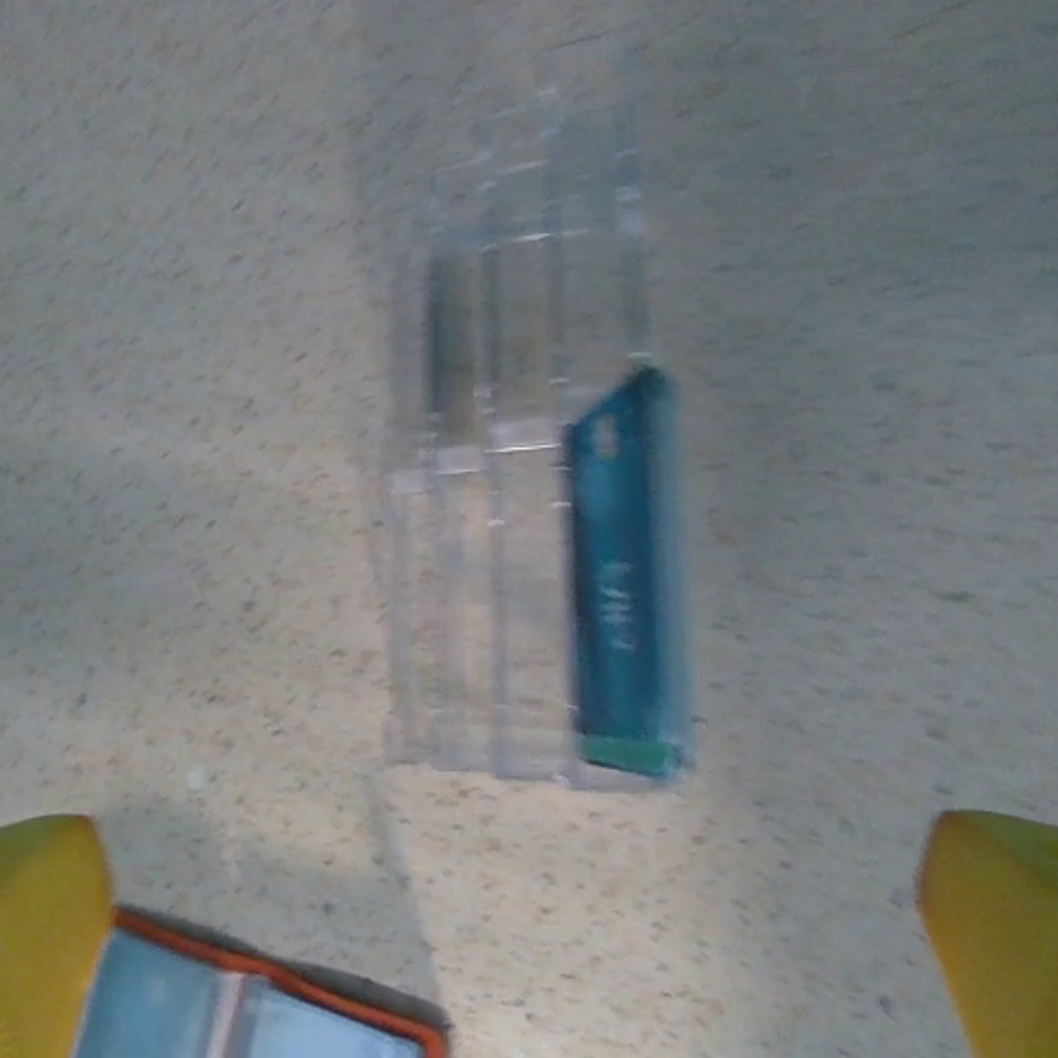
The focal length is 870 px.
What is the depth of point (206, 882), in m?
0.33
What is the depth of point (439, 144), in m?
0.35
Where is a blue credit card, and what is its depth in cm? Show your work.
Pixel: (620, 446)
Edge pixels: (620, 387), (634, 773)
Size in pixels = sqrt((634 - 620)**2 + (773 - 387)**2) = 386 px
Physical size ~ 9.2 cm
Distance from the camera = focal length * physical size / size in pixels = 870 * 9.2 / 386 = 20.7 cm
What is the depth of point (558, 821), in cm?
29.9
